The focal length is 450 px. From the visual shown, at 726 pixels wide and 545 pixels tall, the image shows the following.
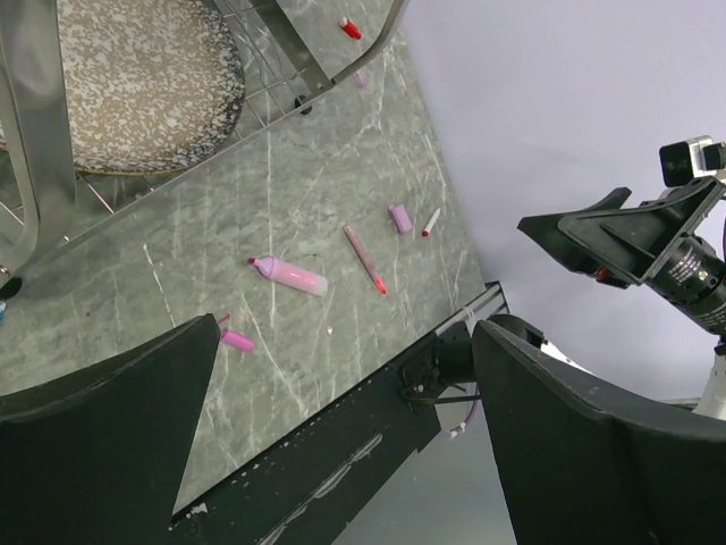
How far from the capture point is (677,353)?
2.398ft

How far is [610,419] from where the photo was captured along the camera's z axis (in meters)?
0.069

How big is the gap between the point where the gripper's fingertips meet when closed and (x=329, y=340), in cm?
36.7

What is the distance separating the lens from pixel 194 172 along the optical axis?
1.392 feet

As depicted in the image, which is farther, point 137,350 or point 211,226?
point 211,226

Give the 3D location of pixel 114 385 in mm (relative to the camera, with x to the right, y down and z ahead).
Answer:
(-50, 22, 88)

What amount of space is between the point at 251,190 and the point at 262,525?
326mm

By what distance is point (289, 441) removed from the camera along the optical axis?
1.441 ft

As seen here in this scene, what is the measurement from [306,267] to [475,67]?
542 mm

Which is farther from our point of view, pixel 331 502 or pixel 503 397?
pixel 331 502

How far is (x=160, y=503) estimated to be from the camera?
0.109 meters

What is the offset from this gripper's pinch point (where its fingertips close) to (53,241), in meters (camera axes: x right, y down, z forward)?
(-0.146, -0.034, 0.067)

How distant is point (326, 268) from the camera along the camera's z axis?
0.533 metres

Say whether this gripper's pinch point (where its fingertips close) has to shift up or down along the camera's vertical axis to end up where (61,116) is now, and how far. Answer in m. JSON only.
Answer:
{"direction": "up", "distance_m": 0.076}

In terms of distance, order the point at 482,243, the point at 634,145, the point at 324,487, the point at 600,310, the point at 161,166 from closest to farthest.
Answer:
the point at 161,166 < the point at 324,487 < the point at 634,145 < the point at 600,310 < the point at 482,243

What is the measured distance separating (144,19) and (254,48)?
0.546 ft

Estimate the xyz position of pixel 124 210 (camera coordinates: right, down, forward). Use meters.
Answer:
(-0.192, -0.052, 0.357)

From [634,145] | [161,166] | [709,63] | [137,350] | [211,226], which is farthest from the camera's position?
[634,145]

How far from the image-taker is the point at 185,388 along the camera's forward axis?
123 mm

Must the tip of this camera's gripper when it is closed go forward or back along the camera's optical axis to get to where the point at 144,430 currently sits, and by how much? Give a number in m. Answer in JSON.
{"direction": "back", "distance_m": 0.049}

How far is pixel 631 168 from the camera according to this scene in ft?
2.300

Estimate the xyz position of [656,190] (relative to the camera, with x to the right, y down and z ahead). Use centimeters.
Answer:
(46.1, -13.3, 68.8)

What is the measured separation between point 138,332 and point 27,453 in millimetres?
318

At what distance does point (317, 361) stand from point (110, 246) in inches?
9.30

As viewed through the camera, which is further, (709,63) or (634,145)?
(634,145)

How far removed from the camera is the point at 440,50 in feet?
2.726

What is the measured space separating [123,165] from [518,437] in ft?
1.021
